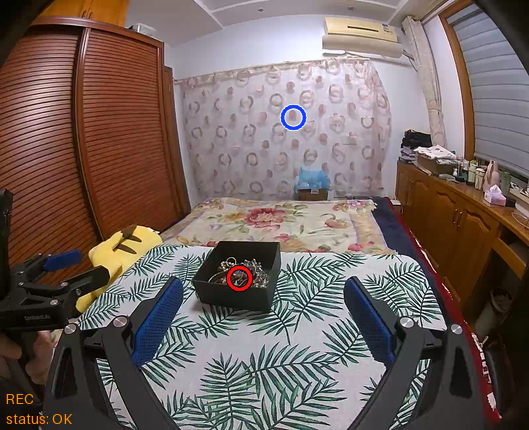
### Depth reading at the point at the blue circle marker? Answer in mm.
1910 millimetres

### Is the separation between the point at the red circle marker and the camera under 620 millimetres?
yes

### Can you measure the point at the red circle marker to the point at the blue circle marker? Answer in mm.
1989 millimetres

